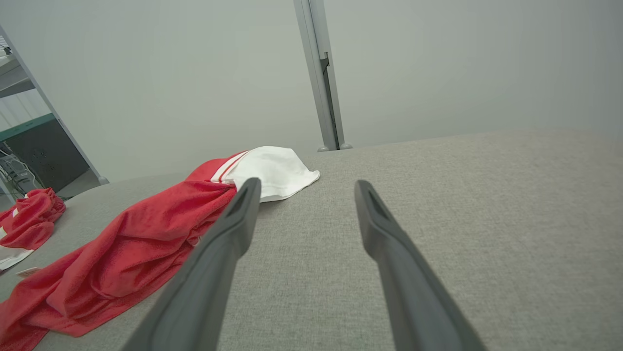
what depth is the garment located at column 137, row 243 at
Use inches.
8.4
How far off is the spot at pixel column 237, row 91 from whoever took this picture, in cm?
69.3
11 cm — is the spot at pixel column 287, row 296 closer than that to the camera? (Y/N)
N.
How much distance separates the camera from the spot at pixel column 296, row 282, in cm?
20.2
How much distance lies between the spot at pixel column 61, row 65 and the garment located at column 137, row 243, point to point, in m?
0.953
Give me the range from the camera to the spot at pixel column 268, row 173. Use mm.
304
